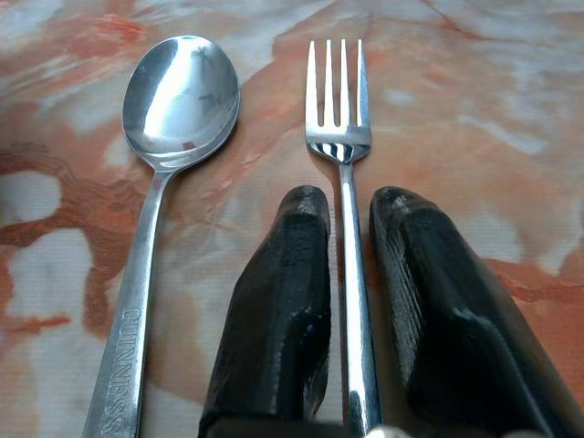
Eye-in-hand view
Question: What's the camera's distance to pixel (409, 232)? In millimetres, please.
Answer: 74 mm

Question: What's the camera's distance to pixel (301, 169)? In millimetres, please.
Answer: 125 mm

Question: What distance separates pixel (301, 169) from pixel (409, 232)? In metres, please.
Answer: 0.058 m

